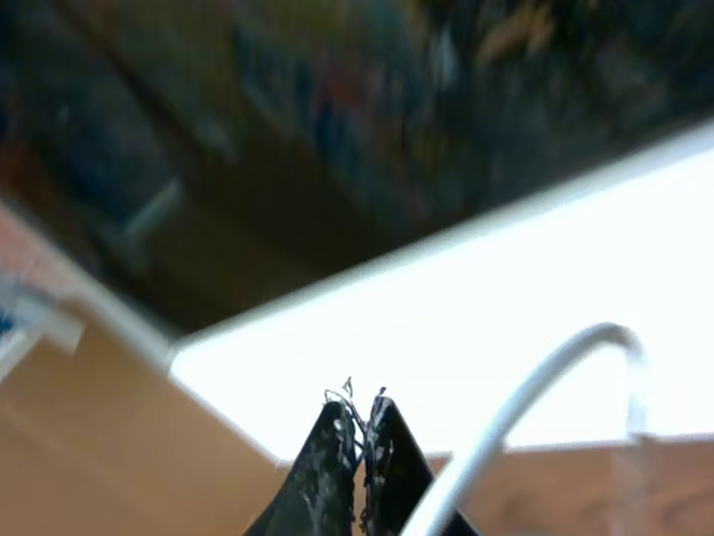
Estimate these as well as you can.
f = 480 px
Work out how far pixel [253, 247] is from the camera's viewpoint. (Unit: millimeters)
1277 mm
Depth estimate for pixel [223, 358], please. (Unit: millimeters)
895 mm
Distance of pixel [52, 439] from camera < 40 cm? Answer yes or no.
no
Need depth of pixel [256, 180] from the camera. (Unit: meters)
1.355 m
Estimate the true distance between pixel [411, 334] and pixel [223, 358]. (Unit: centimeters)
40.3 cm
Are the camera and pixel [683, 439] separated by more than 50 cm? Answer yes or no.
yes
